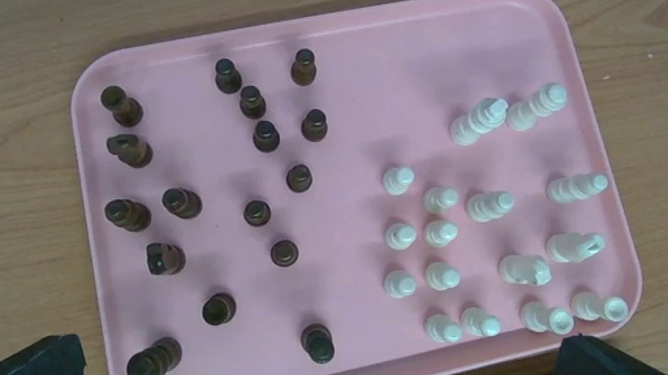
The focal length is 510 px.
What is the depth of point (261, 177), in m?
0.303
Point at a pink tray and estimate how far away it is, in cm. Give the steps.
Location: (427, 31)
Opposite edges: (92, 255), (609, 161)
Size in pixels = sqrt((609 - 92)**2 + (255 - 161)**2) = 525 px
True size ~ 30.8 cm
Distance from the camera = focal length * true size / size in pixels = 510 * 30.8 / 525 = 29.9 cm
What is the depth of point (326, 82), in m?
0.315
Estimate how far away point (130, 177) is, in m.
0.298
